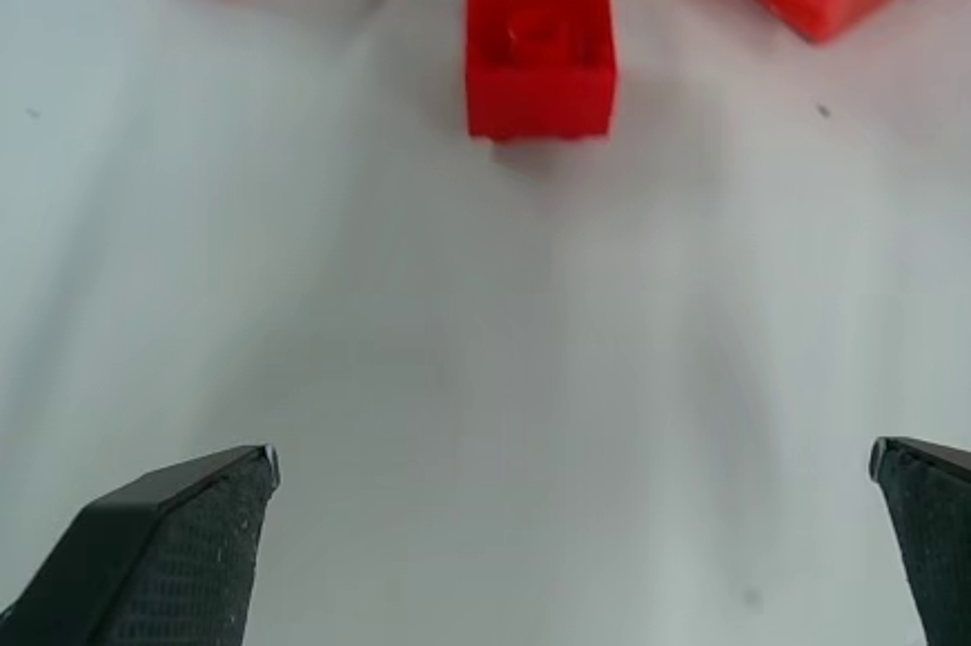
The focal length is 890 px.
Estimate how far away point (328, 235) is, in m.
0.190
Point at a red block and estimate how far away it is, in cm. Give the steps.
Position in the image: (542, 67)
Edge pixels: (466, 57), (615, 57)
Size in the image = 615 − 466 = 149 px
Real size ≈ 3.1 cm
Distance from the camera = focal length × real size / size in the image = 890 × 3.1 / 149 = 18.5 cm
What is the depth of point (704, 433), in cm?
17.0
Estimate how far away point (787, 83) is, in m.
0.210
